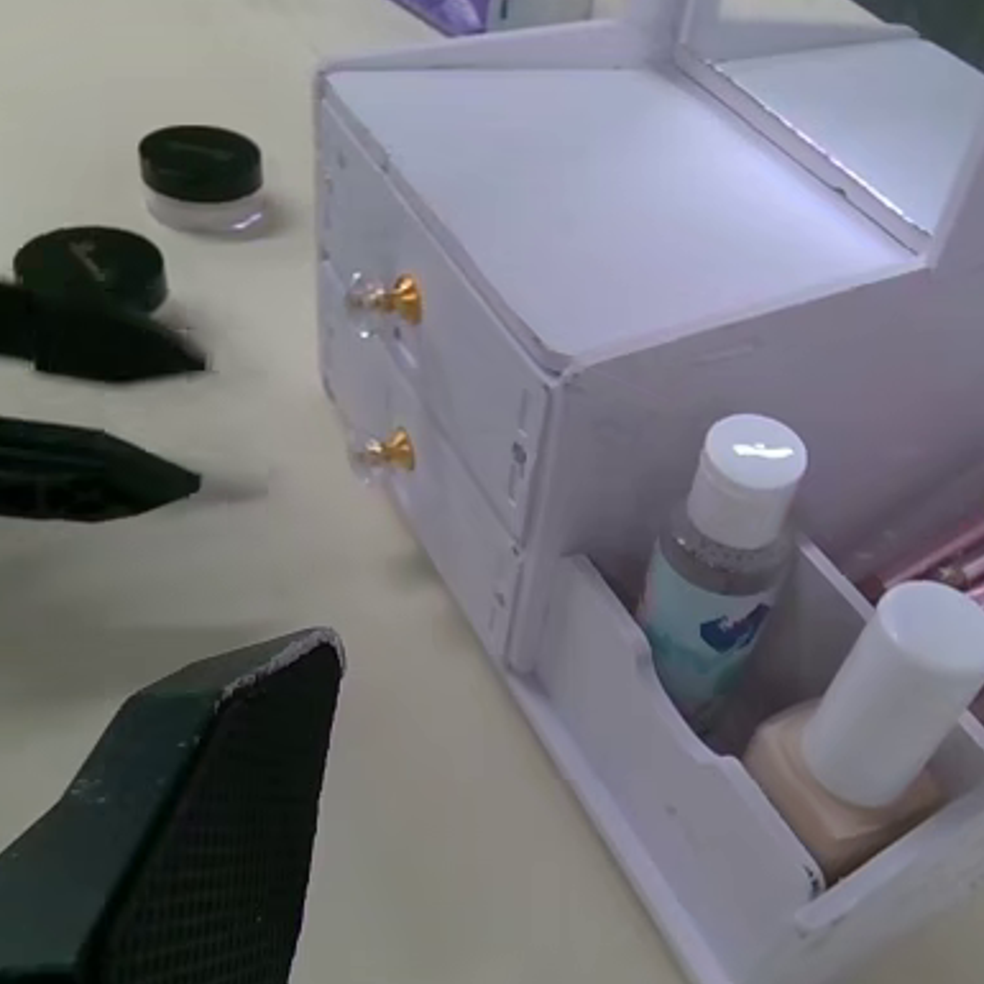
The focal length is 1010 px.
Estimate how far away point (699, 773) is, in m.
0.23
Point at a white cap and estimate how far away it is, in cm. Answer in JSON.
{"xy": [929, 650], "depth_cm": 18.3}
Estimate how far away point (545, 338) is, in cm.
22.5
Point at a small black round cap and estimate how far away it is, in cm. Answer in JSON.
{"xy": [190, 164], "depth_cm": 43.8}
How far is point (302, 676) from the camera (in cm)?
9.0
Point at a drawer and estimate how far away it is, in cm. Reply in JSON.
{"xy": [468, 369], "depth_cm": 25.6}
